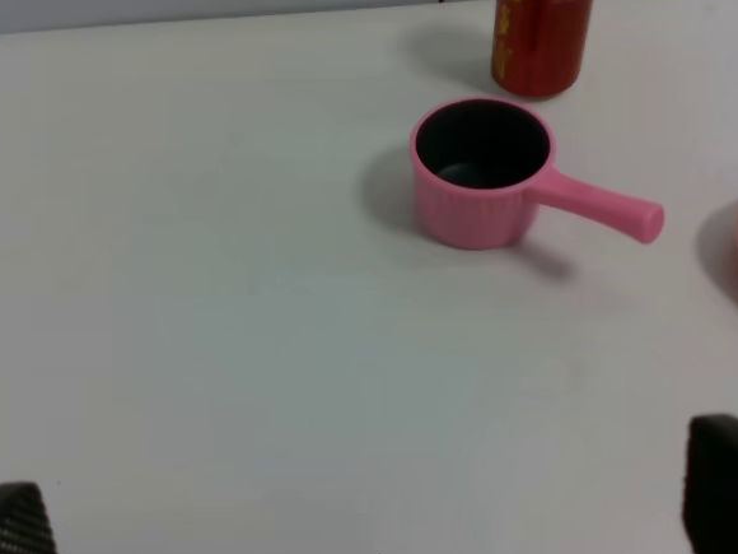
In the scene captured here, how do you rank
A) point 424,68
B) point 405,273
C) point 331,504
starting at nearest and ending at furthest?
point 331,504
point 405,273
point 424,68

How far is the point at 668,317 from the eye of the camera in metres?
0.453

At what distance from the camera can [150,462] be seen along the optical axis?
0.407m

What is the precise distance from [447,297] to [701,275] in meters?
0.153

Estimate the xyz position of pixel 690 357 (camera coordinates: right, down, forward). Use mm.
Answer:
(178, 44, 435)

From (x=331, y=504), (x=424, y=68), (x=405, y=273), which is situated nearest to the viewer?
(x=331, y=504)

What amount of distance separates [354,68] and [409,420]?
325 millimetres

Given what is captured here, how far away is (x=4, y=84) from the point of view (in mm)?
630

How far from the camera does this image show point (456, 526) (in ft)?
1.241

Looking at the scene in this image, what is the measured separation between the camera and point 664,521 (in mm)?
376

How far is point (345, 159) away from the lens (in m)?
0.555

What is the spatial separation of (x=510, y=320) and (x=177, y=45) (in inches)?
15.25

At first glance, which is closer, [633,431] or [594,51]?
[633,431]

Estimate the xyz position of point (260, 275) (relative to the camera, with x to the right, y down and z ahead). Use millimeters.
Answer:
(-69, -1, 487)

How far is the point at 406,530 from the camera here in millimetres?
378

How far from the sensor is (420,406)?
1.381 feet

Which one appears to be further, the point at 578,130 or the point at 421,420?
the point at 578,130

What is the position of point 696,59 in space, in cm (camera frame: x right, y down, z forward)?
(25.5, -16.9, 61.1)

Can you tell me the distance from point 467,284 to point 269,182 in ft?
0.536

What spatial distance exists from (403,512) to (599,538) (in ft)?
0.305

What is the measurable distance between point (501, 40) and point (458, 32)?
0.328 ft

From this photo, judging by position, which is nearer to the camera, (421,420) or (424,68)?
(421,420)

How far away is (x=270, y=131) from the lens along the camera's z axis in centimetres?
57.8
